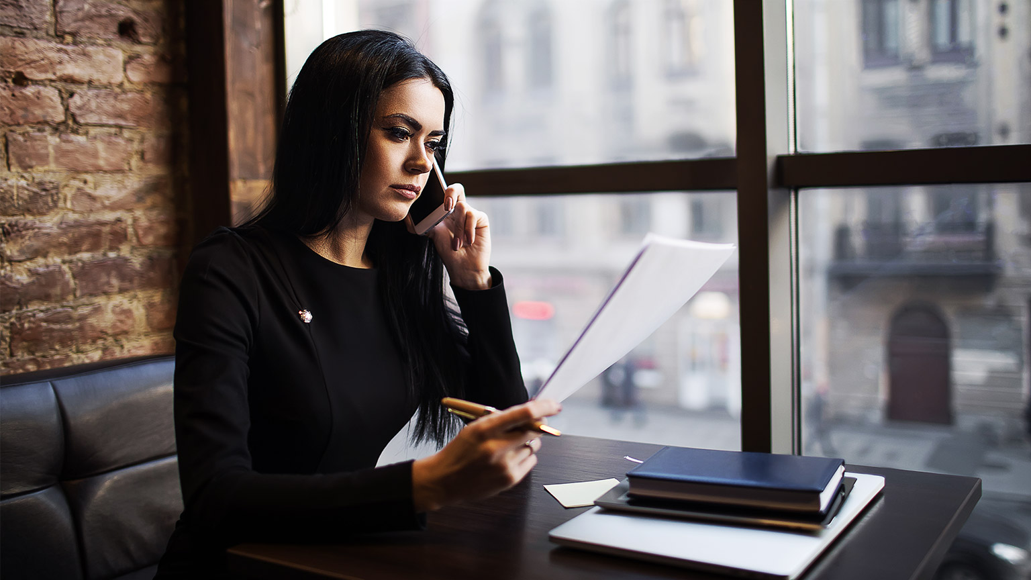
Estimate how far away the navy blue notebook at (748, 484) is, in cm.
90.7
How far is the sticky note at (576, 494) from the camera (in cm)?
105.8
